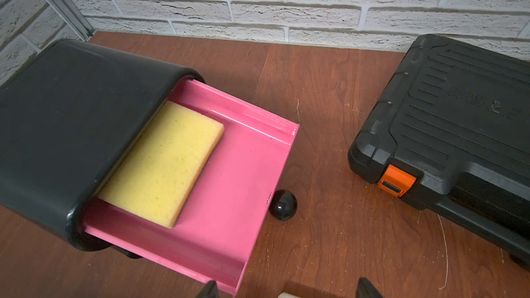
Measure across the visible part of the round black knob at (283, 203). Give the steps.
Physical span: about 3.7 cm
Opposite edges: (279, 219), (288, 191)
Span in pixels = sqrt((288 - 279)^2 + (219 - 191)^2) = 29 px
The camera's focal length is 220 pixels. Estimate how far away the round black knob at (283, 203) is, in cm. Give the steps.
Depth = focal length * physical span / span in pixels = 220 * 3.7 / 29 = 28.1 cm
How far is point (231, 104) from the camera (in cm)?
24.7
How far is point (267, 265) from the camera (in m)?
0.307
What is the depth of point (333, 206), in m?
0.337
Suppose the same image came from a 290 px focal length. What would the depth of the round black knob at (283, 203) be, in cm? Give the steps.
Depth = focal length * physical span / span in pixels = 290 * 3.7 / 29 = 37.0 cm
